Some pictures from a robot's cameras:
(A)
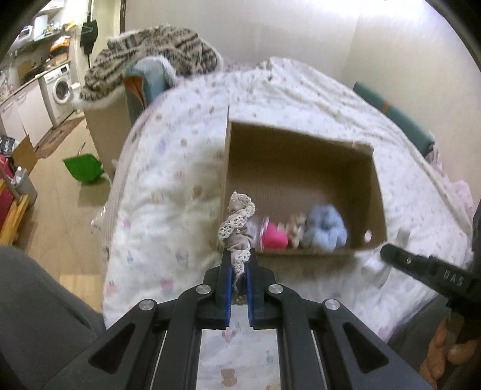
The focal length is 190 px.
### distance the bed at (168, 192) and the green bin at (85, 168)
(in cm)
91.0

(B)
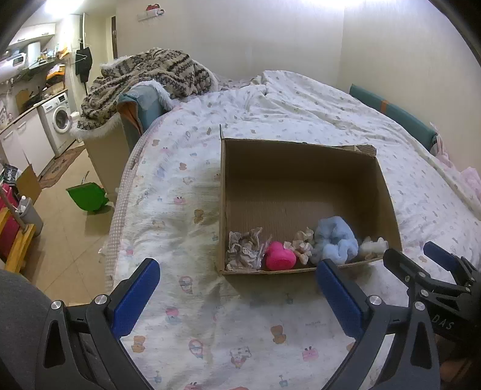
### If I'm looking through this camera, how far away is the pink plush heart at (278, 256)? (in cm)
25.5

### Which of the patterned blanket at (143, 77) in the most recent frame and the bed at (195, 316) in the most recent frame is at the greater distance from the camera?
patterned blanket

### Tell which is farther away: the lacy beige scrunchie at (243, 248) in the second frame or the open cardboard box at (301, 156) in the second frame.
open cardboard box

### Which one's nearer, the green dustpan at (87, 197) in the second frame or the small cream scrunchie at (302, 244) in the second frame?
small cream scrunchie

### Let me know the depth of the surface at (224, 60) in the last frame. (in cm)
131.6

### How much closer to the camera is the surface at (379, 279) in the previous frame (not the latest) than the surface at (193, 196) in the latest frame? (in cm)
23.2

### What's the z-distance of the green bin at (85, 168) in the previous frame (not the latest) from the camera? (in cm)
79.7

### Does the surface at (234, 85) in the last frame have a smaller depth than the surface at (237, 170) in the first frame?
No

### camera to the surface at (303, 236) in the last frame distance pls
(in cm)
27.6

